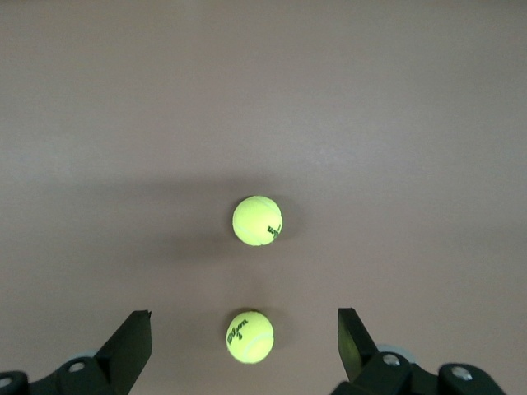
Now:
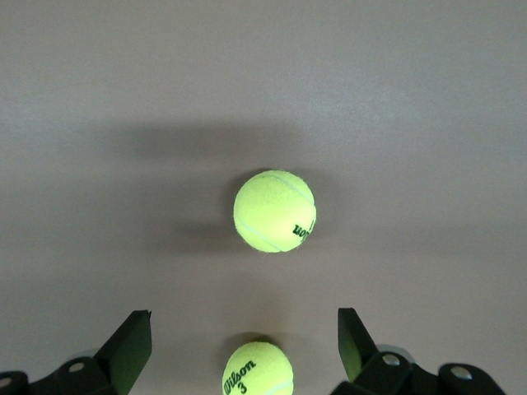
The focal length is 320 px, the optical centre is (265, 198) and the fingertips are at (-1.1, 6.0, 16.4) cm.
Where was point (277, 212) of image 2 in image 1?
[257, 219]
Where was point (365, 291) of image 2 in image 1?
[331, 275]
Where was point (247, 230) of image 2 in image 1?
[240, 230]
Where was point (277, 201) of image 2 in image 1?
[257, 213]
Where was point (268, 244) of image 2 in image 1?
[253, 240]
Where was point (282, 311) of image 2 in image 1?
[265, 290]
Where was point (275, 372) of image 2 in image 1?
[260, 327]
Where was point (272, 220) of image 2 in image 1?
[254, 223]
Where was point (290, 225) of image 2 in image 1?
[265, 226]
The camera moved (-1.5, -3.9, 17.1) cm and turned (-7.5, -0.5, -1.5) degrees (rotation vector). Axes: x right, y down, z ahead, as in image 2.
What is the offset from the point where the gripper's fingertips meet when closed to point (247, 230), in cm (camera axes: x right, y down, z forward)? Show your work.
Same point in image 1: (240, 230)
Lens distortion: small
With the camera's turn undone = (240, 230) rotated by (7.5, 0.5, 1.5) degrees = (243, 187)
Disparity in y = 187 - 230 = -43 px
Pixels from centre = 187 - 198 = -11 px
Depth = (focal length * move down - pixels from centre * move ahead) / disparity = (320 * (-3.9) - (-11) * 17.1) / (-43) = (-1248 - (-188.1)) / (-43) = -1059.9 / (-43) = 24.6 cm
Right of the camera = (x - centre x) * depth / focal length = (247 - 265) * 24.6 / 320 = -1.4 cm
Down from the camera = (y - centre y) * depth / focal length = (230 - 198) * 24.6 / 320 = 2.5 cm
Offset = (right, down, depth) - fingertips = (-1.4, 2.5, 24.6) - (-1.1, 6.0, 16.4) = (-0.3, -3.5, 8.2) cm
Between the fingers? no
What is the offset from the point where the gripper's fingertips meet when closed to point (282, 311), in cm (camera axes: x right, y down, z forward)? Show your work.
Same point in image 1: (265, 290)
Lens distortion: small
With the camera's turn undone = (265, 290) rotated by (7.5, 0.5, 1.5) degrees = (266, 246)
Disparity in y = 246 - 311 = -65 px
Pixels from centre = 246 - 198 = 48 px
Depth = (focal length * move down - pixels from centre * move ahead) / disparity = (320 * (-3.9) - 48 * 17.1) / (-65) = (-1248 - 820.8) / (-65) = -2068.8 / (-65) = 31.8 cm
Right of the camera = (x - centre x) * depth / focal length = (282 - 265) * 31.8 / 320 = 1.7 cm
Down from the camera = (y - centre y) * depth / focal length = (311 - 198) * 31.8 / 320 = 11.2 cm
Offset = (right, down, depth) - fingertips = (1.7, 11.2, 31.8) - (-1.1, 6.0, 16.4) = (2.8, 5.2, 15.4) cm
Between the fingers? no
